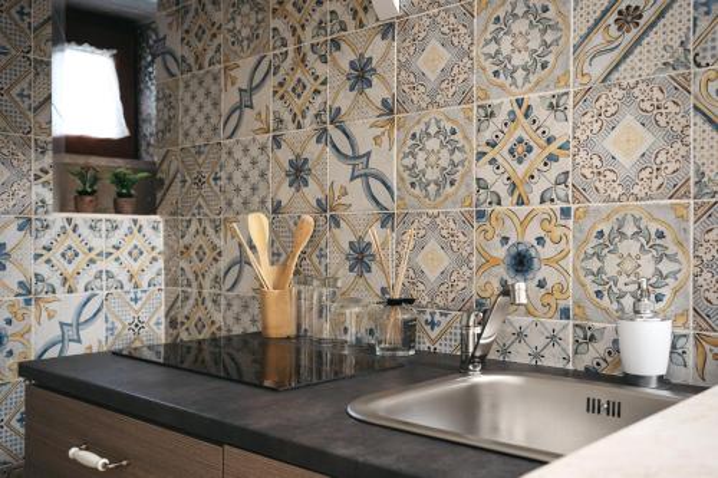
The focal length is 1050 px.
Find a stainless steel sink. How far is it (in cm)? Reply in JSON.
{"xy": [514, 409], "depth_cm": 188.8}
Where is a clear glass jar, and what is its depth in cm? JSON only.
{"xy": [395, 330], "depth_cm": 208.2}
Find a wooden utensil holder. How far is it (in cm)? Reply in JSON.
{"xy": [277, 313], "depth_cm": 226.8}
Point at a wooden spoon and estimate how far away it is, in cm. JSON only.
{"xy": [296, 250], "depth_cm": 226.5}
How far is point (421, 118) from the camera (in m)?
2.143
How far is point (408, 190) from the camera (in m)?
2.165
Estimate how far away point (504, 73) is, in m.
2.018
